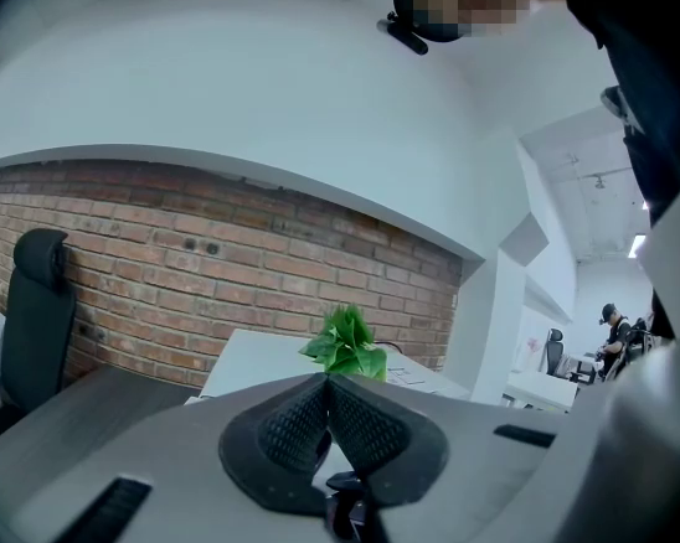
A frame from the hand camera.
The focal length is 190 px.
Locate a brick wall with one point.
column 178, row 279

I want to know how far the spot at column 456, row 251 is from the camera. Give it in centimeters. Leave out the unit.
75.0

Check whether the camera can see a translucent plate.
no

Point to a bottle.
not in this picture

